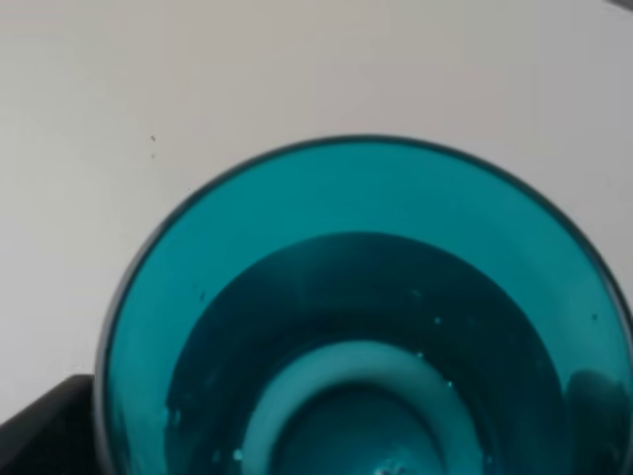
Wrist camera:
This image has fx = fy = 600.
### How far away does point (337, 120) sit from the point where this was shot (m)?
Roughly 0.217m from the viewpoint.

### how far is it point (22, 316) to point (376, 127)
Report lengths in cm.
~13.1cm

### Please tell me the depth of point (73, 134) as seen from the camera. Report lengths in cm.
Roughly 21.9cm.

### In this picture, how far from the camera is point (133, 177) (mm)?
It's 208mm away.

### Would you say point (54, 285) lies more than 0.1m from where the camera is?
Yes.

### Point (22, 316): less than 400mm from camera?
Yes.

